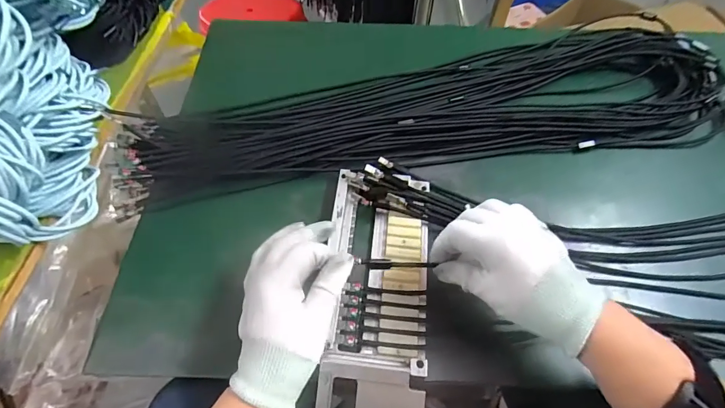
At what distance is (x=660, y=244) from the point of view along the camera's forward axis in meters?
0.424

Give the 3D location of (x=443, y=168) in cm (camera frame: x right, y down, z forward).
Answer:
(9.4, -4.1, 45.8)

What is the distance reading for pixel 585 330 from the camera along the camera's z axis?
0.863 feet

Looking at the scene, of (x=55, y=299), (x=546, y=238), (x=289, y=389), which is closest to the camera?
(x=289, y=389)

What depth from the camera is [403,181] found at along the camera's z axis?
1.384ft

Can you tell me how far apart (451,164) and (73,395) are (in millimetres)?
674

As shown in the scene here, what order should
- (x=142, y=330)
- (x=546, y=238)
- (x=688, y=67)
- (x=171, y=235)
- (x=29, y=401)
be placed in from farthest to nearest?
(x=29, y=401) → (x=688, y=67) → (x=171, y=235) → (x=142, y=330) → (x=546, y=238)

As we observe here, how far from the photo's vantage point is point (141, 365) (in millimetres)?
332

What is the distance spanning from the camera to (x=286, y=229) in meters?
0.356

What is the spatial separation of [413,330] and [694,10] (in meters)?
1.656

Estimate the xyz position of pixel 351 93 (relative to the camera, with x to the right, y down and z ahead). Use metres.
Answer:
(-0.015, -0.143, 0.510)

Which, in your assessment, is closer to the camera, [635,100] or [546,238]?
[546,238]

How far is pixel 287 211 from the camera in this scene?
421 mm

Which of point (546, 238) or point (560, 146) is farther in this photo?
point (560, 146)

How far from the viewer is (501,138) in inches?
19.00

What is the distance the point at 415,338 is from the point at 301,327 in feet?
0.357

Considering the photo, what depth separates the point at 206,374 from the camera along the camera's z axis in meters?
0.333

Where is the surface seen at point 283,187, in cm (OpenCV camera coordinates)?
(-8.8, -1.8, 43.3)

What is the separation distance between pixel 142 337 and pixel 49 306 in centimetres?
19.0

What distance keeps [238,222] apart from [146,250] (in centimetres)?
9.3

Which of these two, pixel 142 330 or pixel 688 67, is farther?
pixel 688 67

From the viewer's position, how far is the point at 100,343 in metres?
0.338

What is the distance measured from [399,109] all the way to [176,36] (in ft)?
1.326
